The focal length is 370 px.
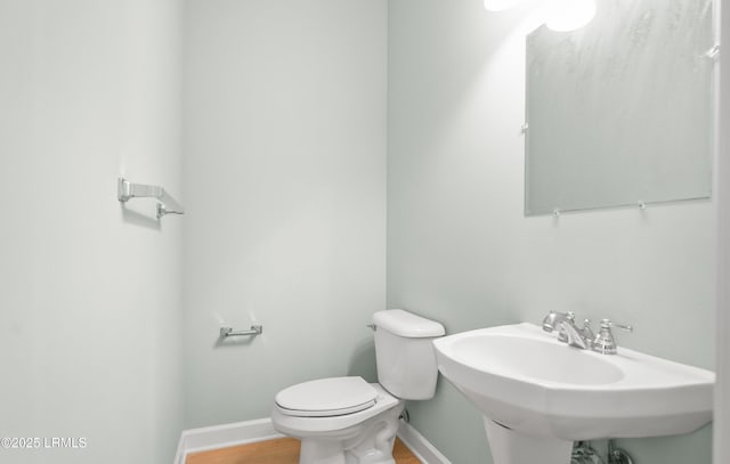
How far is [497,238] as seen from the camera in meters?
1.34

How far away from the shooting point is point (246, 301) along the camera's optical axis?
6.30ft

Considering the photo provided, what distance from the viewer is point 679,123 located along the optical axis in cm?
82

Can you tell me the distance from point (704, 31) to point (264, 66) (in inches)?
69.6

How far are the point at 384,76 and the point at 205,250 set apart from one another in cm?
140

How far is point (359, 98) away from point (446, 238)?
1024 mm

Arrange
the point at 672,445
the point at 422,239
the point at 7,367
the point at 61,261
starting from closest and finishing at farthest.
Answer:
the point at 7,367
the point at 61,261
the point at 672,445
the point at 422,239

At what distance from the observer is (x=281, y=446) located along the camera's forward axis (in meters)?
1.88

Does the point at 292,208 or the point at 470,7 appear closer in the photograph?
the point at 470,7

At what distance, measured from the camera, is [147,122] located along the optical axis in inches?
43.3

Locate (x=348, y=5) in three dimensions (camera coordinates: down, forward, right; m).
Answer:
(-1.28, 2.11, -0.09)

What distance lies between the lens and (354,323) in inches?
83.1

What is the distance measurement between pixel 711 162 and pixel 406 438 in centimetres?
177

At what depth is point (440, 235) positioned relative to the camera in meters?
1.67

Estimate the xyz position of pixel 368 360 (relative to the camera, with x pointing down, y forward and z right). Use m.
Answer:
(0.74, 2.13, 0.02)

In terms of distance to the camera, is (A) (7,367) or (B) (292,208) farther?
(B) (292,208)

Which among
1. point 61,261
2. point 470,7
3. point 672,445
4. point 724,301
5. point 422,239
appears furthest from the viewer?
point 422,239

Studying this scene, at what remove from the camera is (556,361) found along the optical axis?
0.95 meters

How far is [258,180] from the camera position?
1.95m

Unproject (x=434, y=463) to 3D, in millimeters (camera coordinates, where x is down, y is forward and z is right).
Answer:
(1051, 1691, 313)

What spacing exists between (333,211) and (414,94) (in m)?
0.75

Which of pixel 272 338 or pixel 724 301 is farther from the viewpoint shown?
pixel 272 338

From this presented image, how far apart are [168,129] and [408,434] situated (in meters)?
1.81
